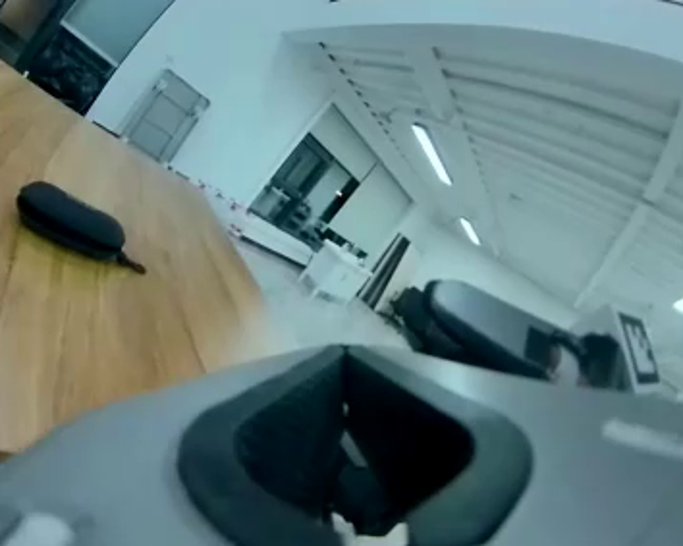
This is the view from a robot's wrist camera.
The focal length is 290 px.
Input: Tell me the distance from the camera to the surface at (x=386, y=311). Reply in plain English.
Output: The depth is 5.47 m.
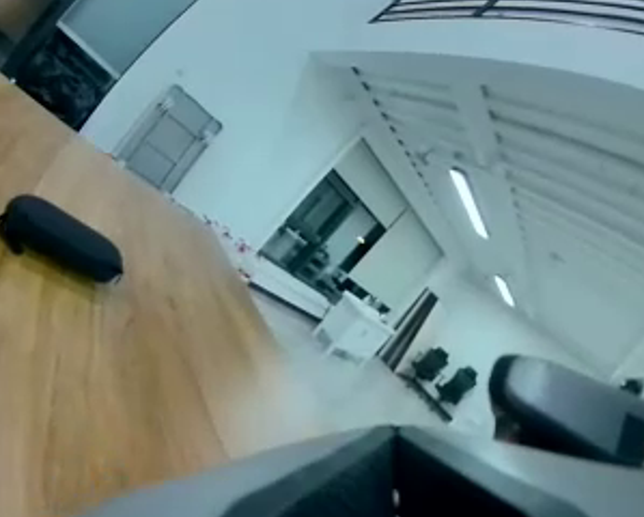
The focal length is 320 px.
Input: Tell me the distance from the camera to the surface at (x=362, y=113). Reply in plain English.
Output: The depth is 3.56 m.
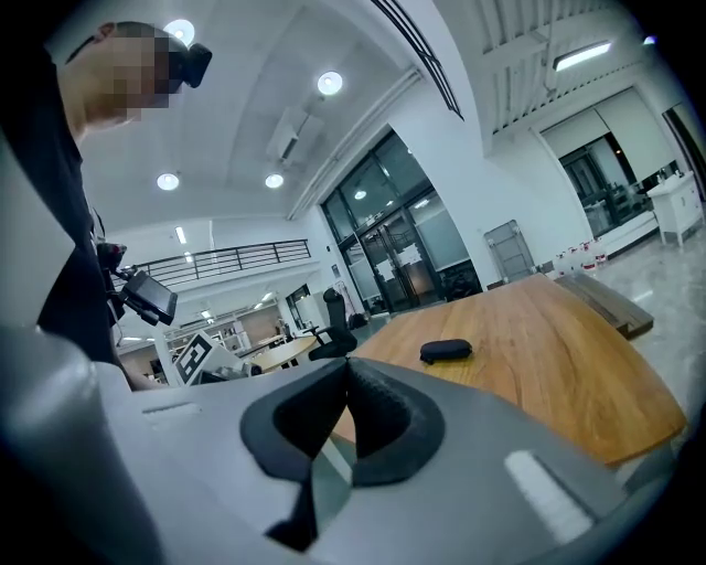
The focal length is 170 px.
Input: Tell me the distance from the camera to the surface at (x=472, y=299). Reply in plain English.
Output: The depth is 0.78 m.
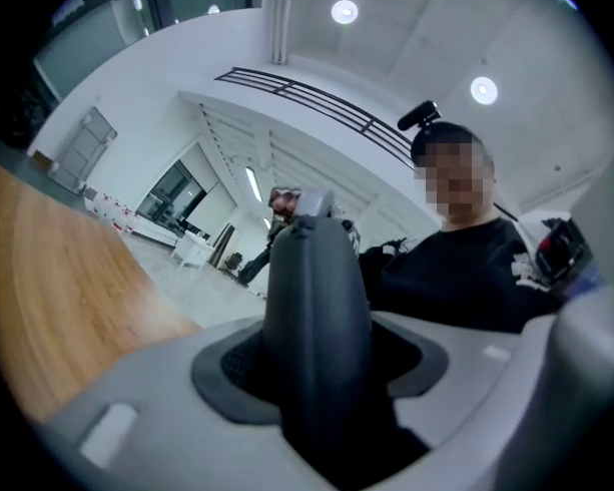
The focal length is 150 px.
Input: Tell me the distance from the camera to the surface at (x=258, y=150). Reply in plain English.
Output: The depth is 2.04 m.
